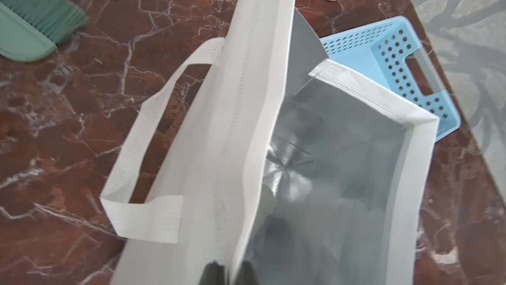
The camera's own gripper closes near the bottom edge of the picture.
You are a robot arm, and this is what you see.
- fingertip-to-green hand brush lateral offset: left 28.6cm
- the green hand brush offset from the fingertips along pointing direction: 32.3cm
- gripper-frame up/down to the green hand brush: up 5.0cm
